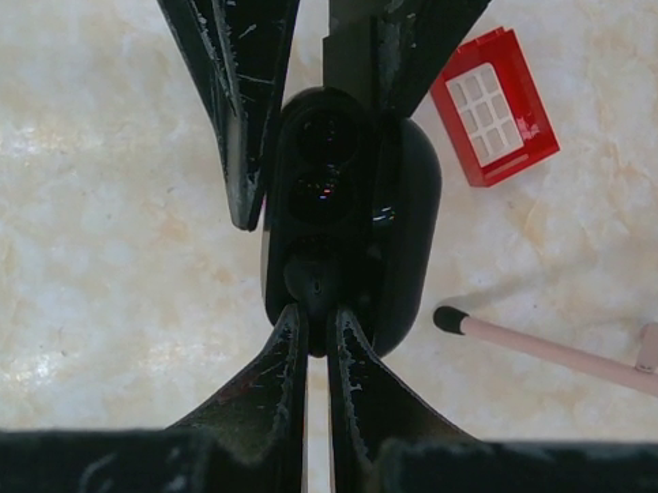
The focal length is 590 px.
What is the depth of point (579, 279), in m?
0.492
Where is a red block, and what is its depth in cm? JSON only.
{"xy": [484, 94], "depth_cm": 45.3}
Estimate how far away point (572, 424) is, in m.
0.508
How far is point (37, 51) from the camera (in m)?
0.390
